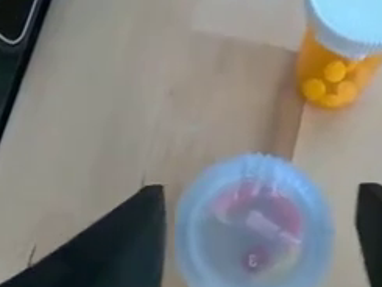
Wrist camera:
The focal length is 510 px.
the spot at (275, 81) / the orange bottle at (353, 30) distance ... 61 mm
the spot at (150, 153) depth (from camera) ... 163 mm
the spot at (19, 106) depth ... 172 mm
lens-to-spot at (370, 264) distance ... 98 mm
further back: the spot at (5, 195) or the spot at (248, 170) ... the spot at (5, 195)
